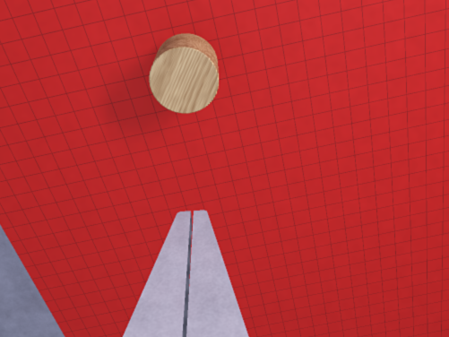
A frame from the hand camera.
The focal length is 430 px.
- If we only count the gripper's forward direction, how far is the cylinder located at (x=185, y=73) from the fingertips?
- 20.2 centimeters
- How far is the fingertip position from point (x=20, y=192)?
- 33.9 centimeters
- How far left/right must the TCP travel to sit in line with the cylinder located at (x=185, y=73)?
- left 1.3 centimeters
